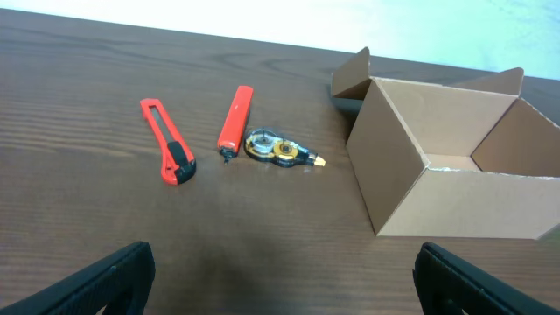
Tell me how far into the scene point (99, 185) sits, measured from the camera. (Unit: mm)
It's roughly 269 mm from the lens.
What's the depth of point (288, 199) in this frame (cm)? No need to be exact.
About 29 cm.
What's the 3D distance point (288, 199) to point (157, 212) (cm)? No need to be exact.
Around 13 cm, point to point.
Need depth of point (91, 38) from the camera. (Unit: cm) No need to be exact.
47 cm or so.
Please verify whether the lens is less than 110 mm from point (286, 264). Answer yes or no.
no
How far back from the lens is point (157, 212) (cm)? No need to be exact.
The depth is 26 cm.
